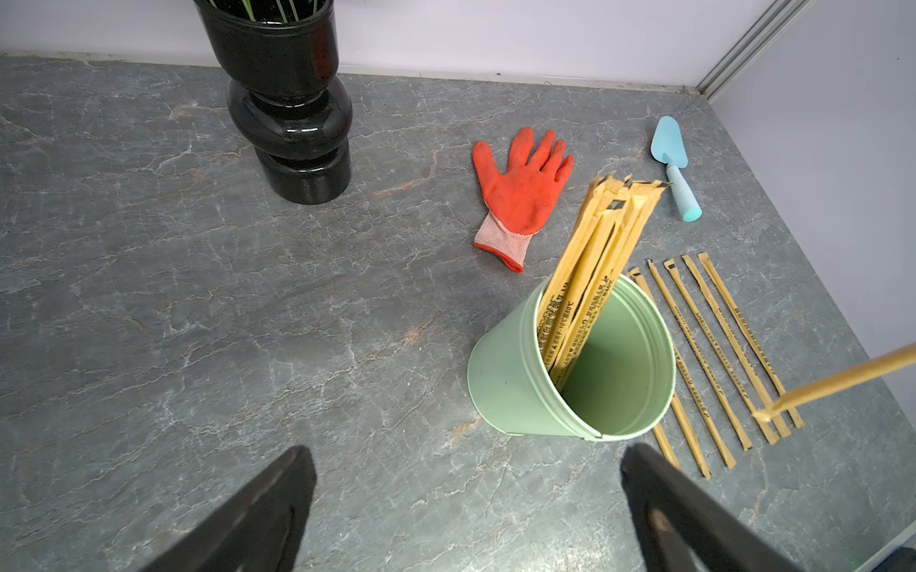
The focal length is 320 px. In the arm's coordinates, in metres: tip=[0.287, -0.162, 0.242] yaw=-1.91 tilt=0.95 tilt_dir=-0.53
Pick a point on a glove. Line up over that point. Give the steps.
Glove: pixel (520, 193)
Where the gripper would land: (398, 454)
Offset right in the picture ≈ 0.135 m
Offset up in the picture ≈ 0.290 m
Picture right, in the arm's axes = (cos(yaw), sin(yaw)) = (cos(-1.91), sin(-1.91)) = (-0.333, -0.943)
Picture up, in the arm's axes = (-sin(yaw), cos(yaw)) = (0.943, -0.333)
Move = offset right * picture right + offset up * picture up = 0.135 * (-0.333, -0.943) + 0.290 * (0.943, -0.333) = (0.229, -0.224) m
New position = tip + move = (0.287, -0.162) + (0.229, -0.224) = (0.516, -0.386) m
Distance to move = sqrt(0.229^2 + (-0.224)^2) = 0.320 m
Lined up to begin with (within 0.02 m)? 0.320 >= 0.02, so no
